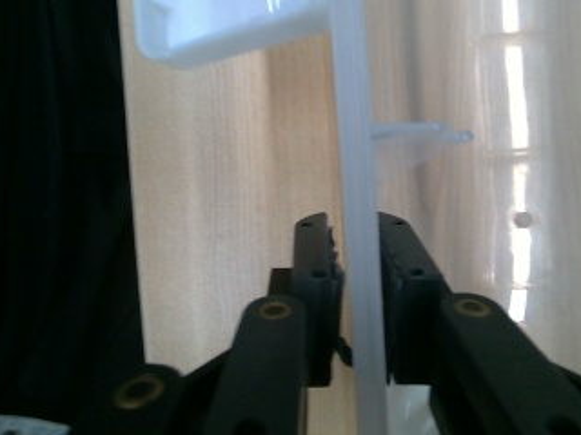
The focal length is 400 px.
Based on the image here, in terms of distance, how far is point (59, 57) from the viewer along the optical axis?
0.604 ft

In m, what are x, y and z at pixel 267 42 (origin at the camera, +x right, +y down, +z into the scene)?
(-0.005, -0.038, 0.085)

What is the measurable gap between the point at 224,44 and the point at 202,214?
87 mm

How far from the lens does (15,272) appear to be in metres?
0.17

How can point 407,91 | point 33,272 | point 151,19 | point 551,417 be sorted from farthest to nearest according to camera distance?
point 33,272 > point 407,91 > point 151,19 > point 551,417

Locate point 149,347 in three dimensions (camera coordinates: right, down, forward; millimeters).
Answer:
(-58, 54, 166)

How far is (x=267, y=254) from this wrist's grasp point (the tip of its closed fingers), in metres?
0.06

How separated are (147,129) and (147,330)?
0.08 metres

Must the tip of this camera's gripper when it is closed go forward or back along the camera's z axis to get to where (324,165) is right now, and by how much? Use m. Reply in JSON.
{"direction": "forward", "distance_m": 0.046}

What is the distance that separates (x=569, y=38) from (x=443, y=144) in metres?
0.06

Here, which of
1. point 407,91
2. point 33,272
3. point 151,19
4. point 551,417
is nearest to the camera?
point 551,417

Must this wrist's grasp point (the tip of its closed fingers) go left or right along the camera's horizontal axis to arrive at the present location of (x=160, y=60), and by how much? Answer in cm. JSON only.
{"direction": "left", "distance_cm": 4.6}

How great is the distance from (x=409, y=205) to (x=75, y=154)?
151 mm

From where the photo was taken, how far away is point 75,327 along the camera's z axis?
0.20m

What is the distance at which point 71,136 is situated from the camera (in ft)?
0.60

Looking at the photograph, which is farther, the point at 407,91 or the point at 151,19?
the point at 407,91

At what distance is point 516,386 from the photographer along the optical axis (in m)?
0.05

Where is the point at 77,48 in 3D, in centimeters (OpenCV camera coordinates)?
(-10.0, -8.0, 19.1)

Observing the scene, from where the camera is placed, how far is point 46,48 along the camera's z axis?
0.18m

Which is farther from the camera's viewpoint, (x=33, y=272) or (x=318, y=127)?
(x=33, y=272)

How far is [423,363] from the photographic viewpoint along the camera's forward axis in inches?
2.80

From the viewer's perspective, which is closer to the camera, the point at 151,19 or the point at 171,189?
the point at 151,19

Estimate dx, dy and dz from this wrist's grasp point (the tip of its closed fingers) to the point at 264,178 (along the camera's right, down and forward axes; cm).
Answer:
(-2.6, -2.2, 4.9)

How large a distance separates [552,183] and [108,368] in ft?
0.79

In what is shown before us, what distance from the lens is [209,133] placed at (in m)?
0.16

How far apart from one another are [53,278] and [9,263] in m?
0.02

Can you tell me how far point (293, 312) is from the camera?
66mm
